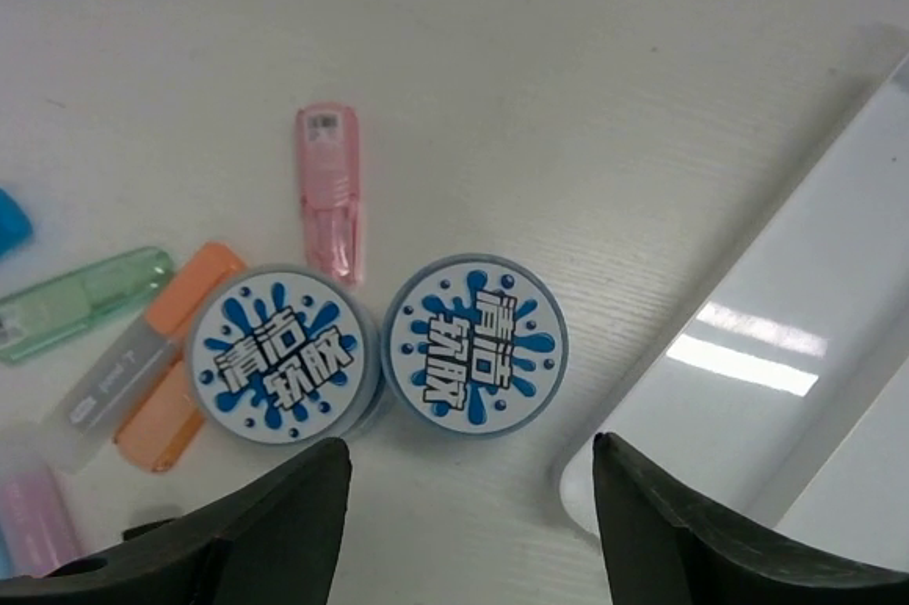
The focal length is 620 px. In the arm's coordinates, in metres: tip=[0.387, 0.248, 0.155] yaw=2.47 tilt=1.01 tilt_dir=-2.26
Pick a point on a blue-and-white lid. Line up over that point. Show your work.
Blue-and-white lid: pixel (477, 340)
Where the gripper would land: (475, 452)
Offset right in the image ≈ 0.002 m
Offset up in the image ≈ 0.037 m
Image right, in the arm's axes = (cos(yaw), sin(yaw)) = (cos(2.47), sin(2.47)) = (-0.783, 0.622)
Image up, in the arm's axes = (-sin(yaw), cos(yaw)) = (-0.622, -0.783)
Move = offset right × image right + offset up × image up = 0.002 × (-0.783, 0.622) + 0.037 × (-0.622, -0.783) = (-0.025, -0.028) m
New position = tip + move = (0.387, 0.248) + (-0.025, -0.028) = (0.362, 0.220) m
Length of the move = √((-0.025)² + (-0.028)²) = 0.038 m
Lined up already (within 0.02 m)? 0.038 ≥ 0.02, so no
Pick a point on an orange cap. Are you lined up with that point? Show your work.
Orange cap: pixel (215, 262)
Where the gripper would land: (475, 452)
Offset right in the image ≈ -0.111 m
Offset up in the image ≈ 0.084 m
Image right, in the arm's axes = (cos(yaw), sin(yaw)) = (cos(2.47), sin(2.47)) = (-0.783, 0.622)
Image up, in the arm's axes = (-sin(yaw), cos(yaw)) = (-0.622, -0.783)
Move = offset right × image right + offset up × image up = -0.111 × (-0.783, 0.622) + 0.084 × (-0.622, -0.783) = (0.035, -0.135) m
New position = tip + move = (0.387, 0.248) + (0.035, -0.135) = (0.422, 0.113) m
Length of the move = √(0.035² + (-0.135)²) = 0.139 m
Lined up (within 0.02 m)? 0.139 ≥ 0.02, so no
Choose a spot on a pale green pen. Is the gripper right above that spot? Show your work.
Pale green pen: pixel (47, 314)
Where the gripper would land: (475, 452)
Offset right in the image ≈ -0.184 m
Offset up in the image ≈ 0.062 m
Image right, in the arm's axes = (cos(yaw), sin(yaw)) = (cos(2.47), sin(2.47)) = (-0.783, 0.622)
Image up, in the arm's axes = (-sin(yaw), cos(yaw)) = (-0.622, -0.783)
Move = offset right × image right + offset up × image up = -0.184 × (-0.783, 0.622) + 0.062 × (-0.622, -0.783) = (0.106, -0.163) m
New position = tip + move = (0.387, 0.248) + (0.106, -0.163) = (0.493, 0.085) m
Length of the move = √(0.106² + (-0.163)²) = 0.194 m
Lined up (within 0.02 m)? 0.194 ≥ 0.02, so no
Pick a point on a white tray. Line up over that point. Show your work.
White tray: pixel (818, 400)
Where the gripper would land: (475, 452)
Offset right in the image ≈ 0.155 m
Offset up in the image ≈ 0.021 m
Image right, in the arm's axes = (cos(yaw), sin(yaw)) = (cos(2.47), sin(2.47)) = (-0.783, 0.622)
Image up, in the arm's axes = (-sin(yaw), cos(yaw)) = (-0.622, -0.783)
Move = offset right × image right + offset up × image up = 0.155 × (-0.783, 0.622) + 0.021 × (-0.622, -0.783) = (-0.134, 0.080) m
New position = tip + move = (0.387, 0.248) + (-0.134, 0.080) = (0.253, 0.328) m
Length of the move = √((-0.134)² + 0.080²) = 0.156 m
Lined up already (within 0.02 m)? 0.156 ≥ 0.02, so no
